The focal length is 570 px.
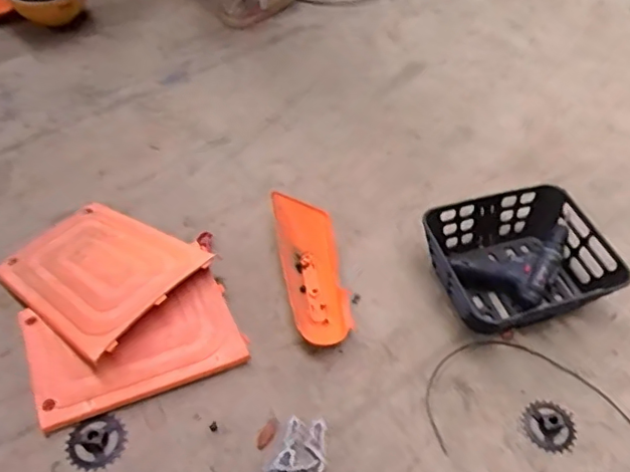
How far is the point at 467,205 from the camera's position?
1.093 m

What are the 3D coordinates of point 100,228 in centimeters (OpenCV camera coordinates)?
(-41.9, -1.5, 112.6)

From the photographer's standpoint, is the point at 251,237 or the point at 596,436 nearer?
the point at 596,436

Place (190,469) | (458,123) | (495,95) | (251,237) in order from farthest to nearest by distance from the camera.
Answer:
(495,95) > (458,123) > (251,237) > (190,469)

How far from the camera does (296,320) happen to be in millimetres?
1030

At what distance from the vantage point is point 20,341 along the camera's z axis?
0.981 m

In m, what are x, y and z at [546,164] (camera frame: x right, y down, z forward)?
(0.540, -0.168, 1.306)

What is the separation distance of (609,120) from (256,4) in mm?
1007

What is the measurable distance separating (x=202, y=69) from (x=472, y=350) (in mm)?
998

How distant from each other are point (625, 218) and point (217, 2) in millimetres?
1250

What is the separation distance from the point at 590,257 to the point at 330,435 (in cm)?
59.4

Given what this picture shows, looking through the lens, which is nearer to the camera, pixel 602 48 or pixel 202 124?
pixel 202 124

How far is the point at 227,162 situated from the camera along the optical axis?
50.01 inches

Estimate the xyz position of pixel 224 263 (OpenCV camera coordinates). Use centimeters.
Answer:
(-17.8, 5.4, 112.4)

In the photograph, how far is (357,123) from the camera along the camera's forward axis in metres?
1.443

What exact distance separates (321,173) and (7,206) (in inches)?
26.06

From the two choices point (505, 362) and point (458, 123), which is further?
point (458, 123)

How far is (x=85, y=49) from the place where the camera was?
1.544 metres

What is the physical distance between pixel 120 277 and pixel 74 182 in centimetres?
35.5

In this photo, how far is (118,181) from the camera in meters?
1.230

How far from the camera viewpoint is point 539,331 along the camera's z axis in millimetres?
1026

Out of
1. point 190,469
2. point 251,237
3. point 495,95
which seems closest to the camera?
point 190,469

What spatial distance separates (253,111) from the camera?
1.418m
